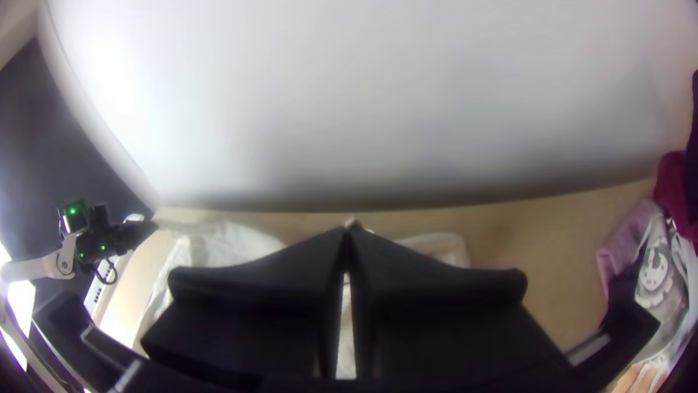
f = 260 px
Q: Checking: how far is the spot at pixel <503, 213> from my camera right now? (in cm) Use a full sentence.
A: The spot at pixel <503, 213> is at a depth of 27.4 cm.
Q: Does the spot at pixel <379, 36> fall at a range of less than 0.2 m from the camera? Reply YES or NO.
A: NO
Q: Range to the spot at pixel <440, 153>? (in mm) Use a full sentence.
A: In this image, the depth of the spot at pixel <440, 153> is roughly 384 mm.
